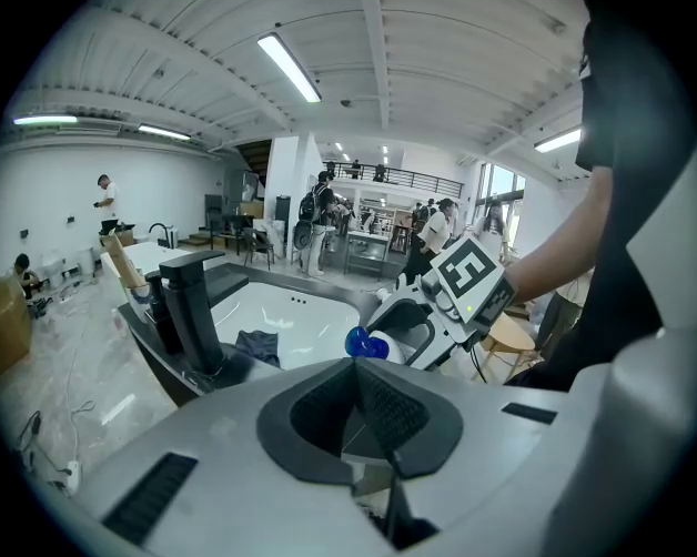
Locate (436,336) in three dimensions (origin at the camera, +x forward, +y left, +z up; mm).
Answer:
(182, -105, -70)

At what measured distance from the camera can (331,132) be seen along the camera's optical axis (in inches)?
100.91

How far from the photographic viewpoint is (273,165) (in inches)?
127.50

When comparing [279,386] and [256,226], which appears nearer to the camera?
[279,386]

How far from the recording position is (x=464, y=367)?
121.5cm

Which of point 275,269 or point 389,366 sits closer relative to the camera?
point 389,366

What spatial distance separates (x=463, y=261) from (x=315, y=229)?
8.310ft

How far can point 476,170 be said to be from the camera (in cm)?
331.2

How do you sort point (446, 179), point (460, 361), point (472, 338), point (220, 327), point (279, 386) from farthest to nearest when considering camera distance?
point (446, 179) > point (460, 361) > point (220, 327) > point (472, 338) > point (279, 386)

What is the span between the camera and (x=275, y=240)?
10.237ft

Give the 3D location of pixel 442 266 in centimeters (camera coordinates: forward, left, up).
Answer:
(18.6, -11.3, 1.4)

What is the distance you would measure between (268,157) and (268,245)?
270.4 cm

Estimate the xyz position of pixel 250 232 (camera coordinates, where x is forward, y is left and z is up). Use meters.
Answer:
(2.821, 1.833, 0.859)

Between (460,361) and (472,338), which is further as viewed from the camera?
(460,361)

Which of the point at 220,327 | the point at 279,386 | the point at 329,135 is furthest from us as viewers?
the point at 329,135

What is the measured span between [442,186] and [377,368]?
5.093 meters

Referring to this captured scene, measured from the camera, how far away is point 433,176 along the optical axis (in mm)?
3714

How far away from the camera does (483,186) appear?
3.375 meters

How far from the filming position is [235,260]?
296.2 centimetres

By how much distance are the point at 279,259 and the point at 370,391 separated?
3.574 meters

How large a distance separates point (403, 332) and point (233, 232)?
14.298ft

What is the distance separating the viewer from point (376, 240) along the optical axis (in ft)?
9.553

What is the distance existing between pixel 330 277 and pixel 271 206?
2345mm
